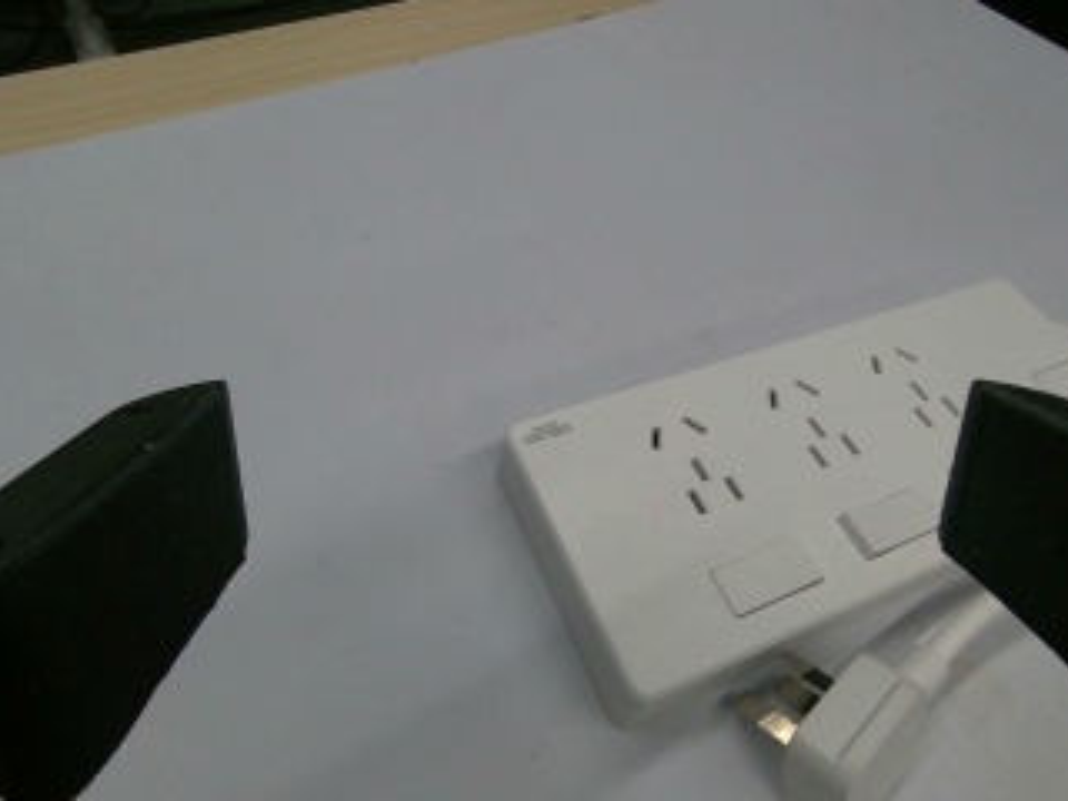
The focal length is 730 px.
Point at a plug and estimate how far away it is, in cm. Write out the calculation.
Pixel: (846, 722)
Endpoints: (759, 727), (922, 727)
Span in pixels = 922 - 759 = 163 px
Physical span ≈ 3.9 cm
Depth = focal length * physical span / span in pixels = 730 * 3.9 / 163 = 17.5 cm
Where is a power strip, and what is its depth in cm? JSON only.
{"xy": [729, 492], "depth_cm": 21.2}
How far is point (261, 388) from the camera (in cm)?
24.4
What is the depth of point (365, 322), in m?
0.268
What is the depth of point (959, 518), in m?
0.092
